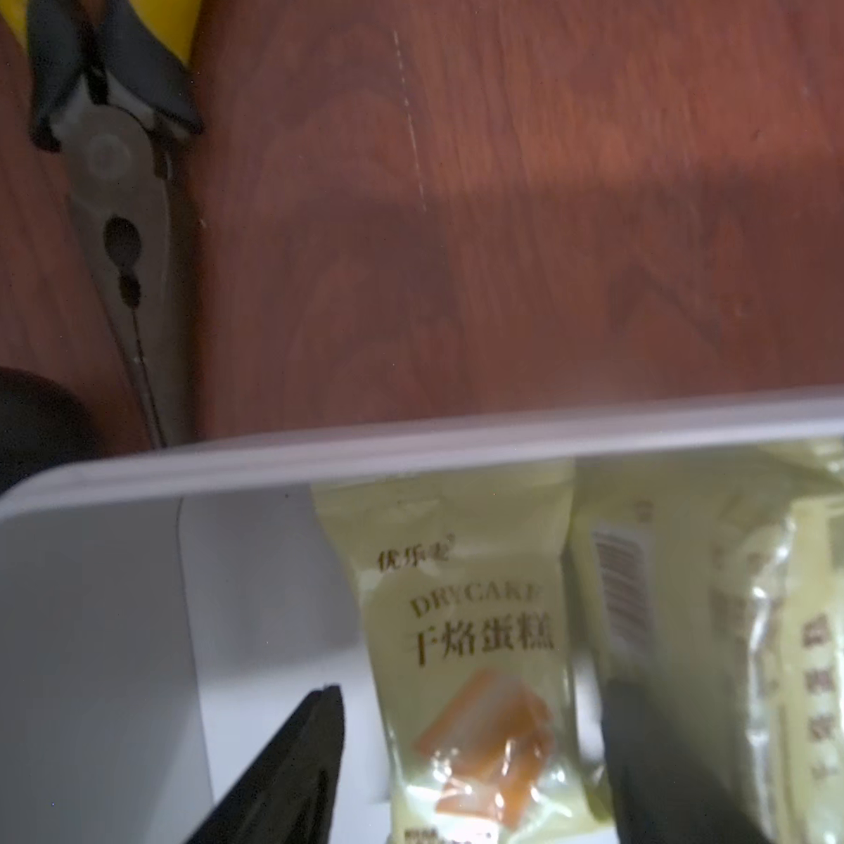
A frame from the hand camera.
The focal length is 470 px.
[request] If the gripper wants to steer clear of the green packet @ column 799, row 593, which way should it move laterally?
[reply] left
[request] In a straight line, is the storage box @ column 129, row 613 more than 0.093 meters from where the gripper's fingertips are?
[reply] nope
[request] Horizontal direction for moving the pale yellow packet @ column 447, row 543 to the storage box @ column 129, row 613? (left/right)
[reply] left
